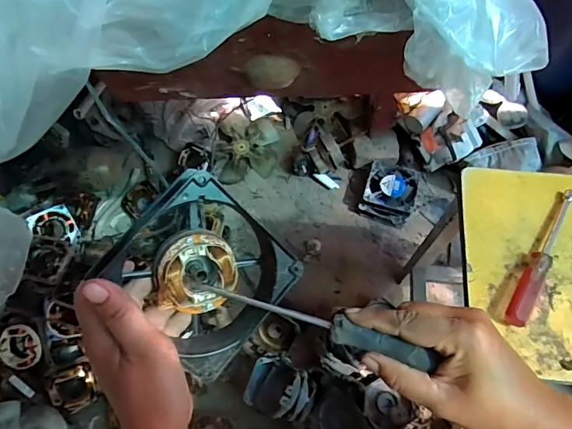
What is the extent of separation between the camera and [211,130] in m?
1.037

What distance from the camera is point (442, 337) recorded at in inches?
11.47

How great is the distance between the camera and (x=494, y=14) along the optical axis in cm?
28.9

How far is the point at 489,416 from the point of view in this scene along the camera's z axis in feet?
0.935

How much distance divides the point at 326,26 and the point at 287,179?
0.716 metres

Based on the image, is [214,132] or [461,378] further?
[214,132]

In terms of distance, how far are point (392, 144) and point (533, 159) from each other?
302 mm

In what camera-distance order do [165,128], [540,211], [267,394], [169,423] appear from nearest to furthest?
1. [169,423]
2. [540,211]
3. [267,394]
4. [165,128]

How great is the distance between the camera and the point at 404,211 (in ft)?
3.051

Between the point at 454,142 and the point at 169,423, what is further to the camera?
the point at 454,142

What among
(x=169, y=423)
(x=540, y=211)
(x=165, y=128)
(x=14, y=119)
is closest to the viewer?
(x=169, y=423)

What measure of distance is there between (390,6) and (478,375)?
0.876 ft

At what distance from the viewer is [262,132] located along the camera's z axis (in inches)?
40.81

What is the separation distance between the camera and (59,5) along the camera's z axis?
0.303 metres

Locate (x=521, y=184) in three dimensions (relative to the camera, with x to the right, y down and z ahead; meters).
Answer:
(0.276, -0.035, 0.506)

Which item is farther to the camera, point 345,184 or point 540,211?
point 345,184

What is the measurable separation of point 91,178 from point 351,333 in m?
0.821

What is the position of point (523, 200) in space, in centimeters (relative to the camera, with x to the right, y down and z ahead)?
(27.6, -1.6, 50.3)

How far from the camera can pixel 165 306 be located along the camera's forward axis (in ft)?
1.075

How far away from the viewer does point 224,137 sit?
1.026 metres

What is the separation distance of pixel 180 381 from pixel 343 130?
0.799 meters

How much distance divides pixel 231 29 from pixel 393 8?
121mm

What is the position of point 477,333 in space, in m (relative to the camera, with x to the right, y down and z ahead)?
(0.127, 0.079, 0.287)
